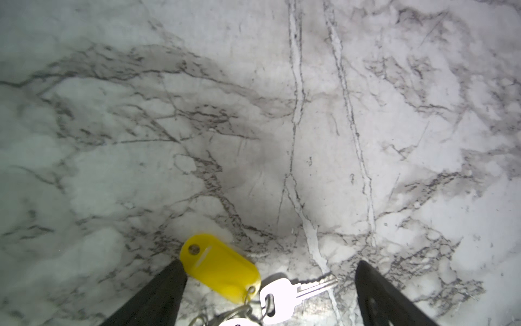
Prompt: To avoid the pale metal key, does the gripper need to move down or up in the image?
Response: up

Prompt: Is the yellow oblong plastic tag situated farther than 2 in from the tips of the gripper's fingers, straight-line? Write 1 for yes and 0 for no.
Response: 0

